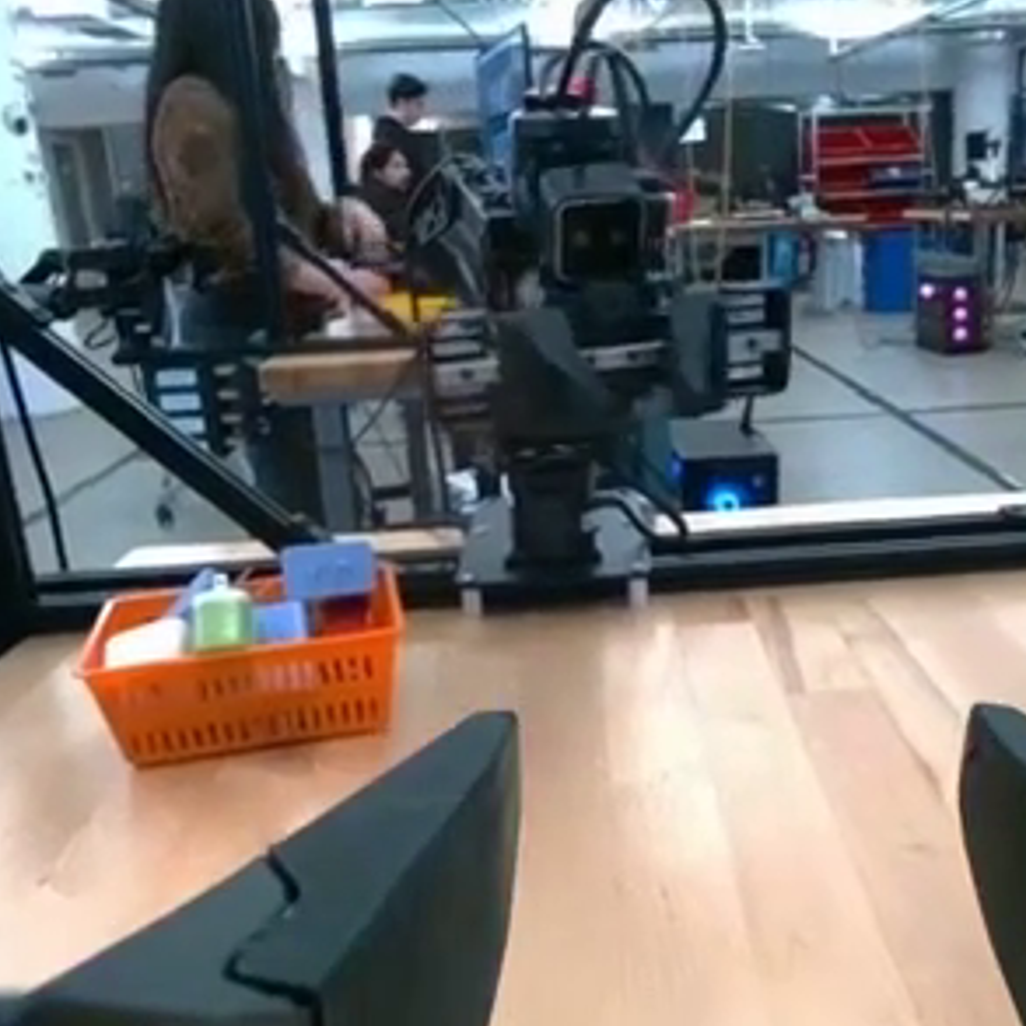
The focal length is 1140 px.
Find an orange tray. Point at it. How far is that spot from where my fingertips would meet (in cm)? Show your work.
Where the fingertips would meet: at (756, 759), depth ≈ 10.9 cm
Orange tray: at (274, 695), depth ≈ 53.6 cm
Forward = object depth − fingertip depth = 53.6 − 10.9 = 42.7 cm
Right of the fingertips ≈ -18.5 cm
Down from the fingertips ≈ 4.3 cm
Distance = √(forward² + right² + down²) = √(42.7² + (-18.5)² + 4.3²) = 46.7 cm
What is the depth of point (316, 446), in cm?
200.8
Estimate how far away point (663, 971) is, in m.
0.390
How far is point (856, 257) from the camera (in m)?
6.094
